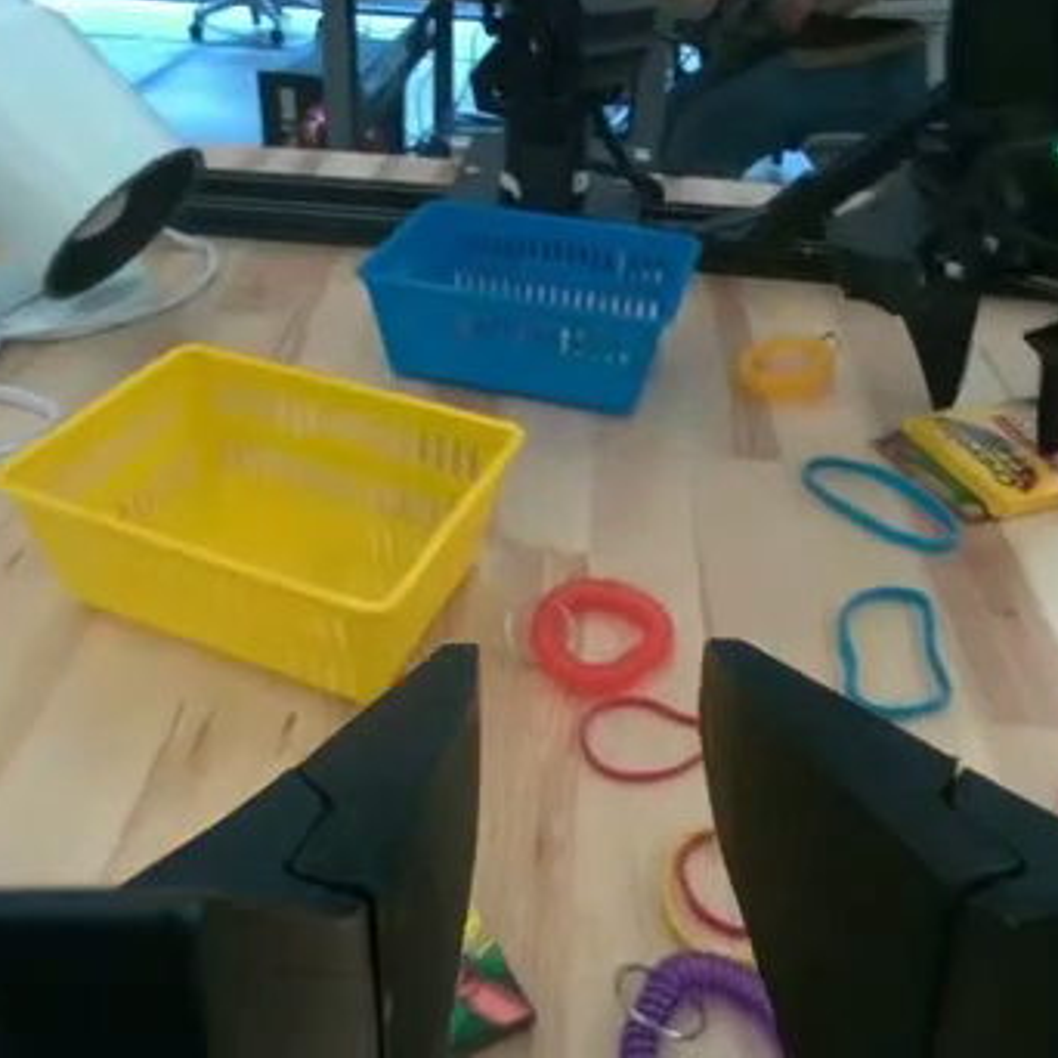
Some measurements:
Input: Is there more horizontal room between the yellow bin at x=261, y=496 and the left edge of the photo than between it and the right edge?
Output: no
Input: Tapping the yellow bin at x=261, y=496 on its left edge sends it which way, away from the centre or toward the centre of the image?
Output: toward the centre
